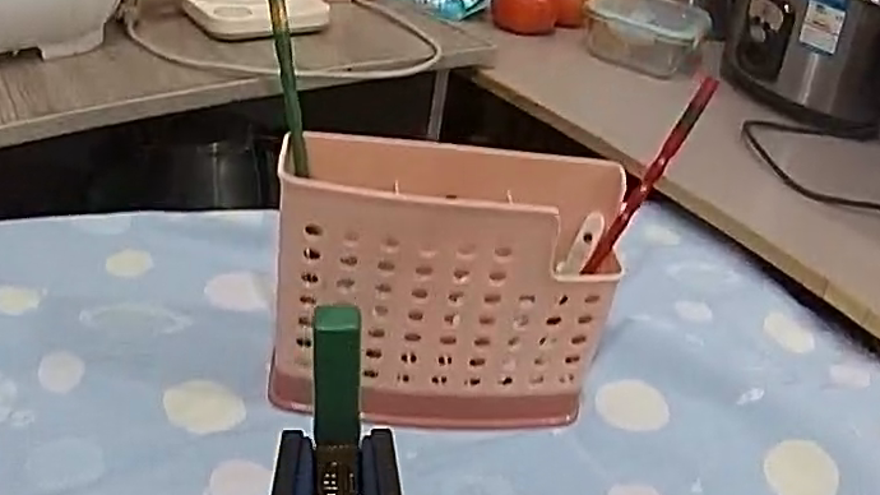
If the rice cooker were pushed directly toward the centre of the photo, which way would it move in the image, right or left?
left

Swinging the camera left or right: which one points it more at the rice cooker?
right

